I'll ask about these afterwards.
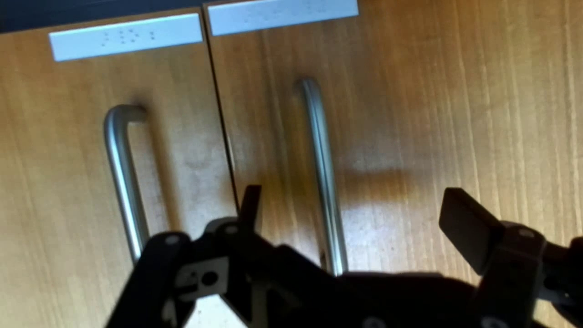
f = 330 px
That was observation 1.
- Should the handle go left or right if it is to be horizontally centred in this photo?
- right
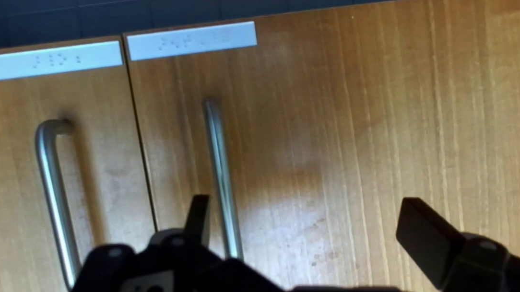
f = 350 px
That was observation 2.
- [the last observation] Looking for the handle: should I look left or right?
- left
